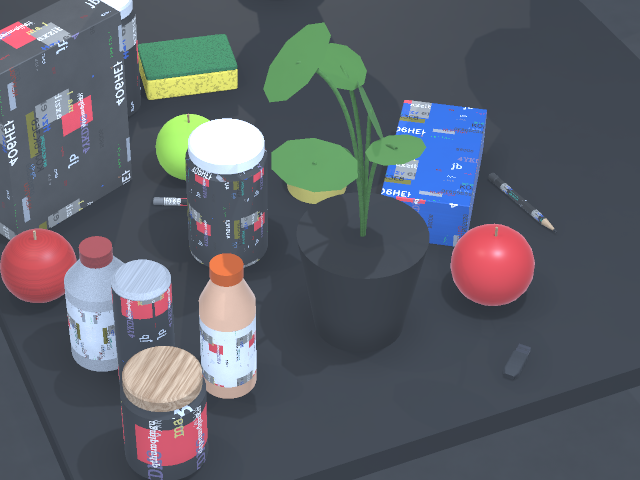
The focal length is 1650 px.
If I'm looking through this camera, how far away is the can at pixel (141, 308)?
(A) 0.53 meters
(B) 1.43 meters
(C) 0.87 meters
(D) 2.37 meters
(B) 1.43 meters
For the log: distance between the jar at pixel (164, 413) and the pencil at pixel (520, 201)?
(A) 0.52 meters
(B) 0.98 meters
(A) 0.52 meters
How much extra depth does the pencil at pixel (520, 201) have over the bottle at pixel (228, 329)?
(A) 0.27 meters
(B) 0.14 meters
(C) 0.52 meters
(A) 0.27 meters
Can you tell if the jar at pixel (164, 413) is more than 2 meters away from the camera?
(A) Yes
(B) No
(B) No
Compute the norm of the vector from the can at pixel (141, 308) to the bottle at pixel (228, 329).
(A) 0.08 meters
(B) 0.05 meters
(A) 0.08 meters
